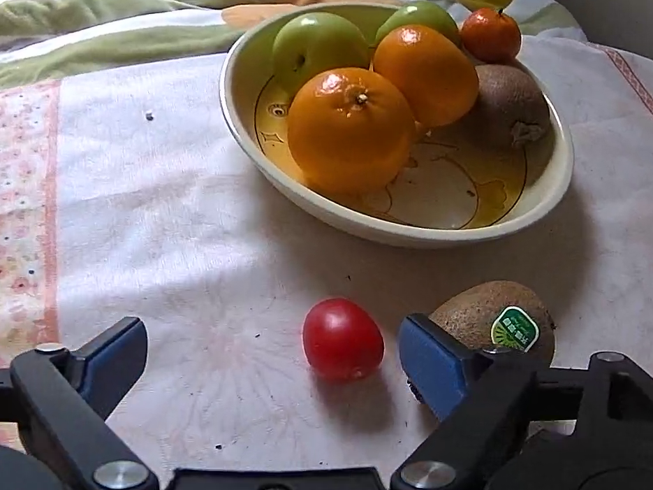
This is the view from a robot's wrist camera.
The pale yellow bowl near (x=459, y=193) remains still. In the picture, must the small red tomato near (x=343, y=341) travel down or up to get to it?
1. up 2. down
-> 1.
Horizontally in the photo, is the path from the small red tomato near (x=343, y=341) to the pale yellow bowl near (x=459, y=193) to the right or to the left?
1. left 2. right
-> 2.
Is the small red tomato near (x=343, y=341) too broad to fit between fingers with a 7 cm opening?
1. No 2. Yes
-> 1.
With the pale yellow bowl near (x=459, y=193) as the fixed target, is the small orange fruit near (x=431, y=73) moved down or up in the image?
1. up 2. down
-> 2.
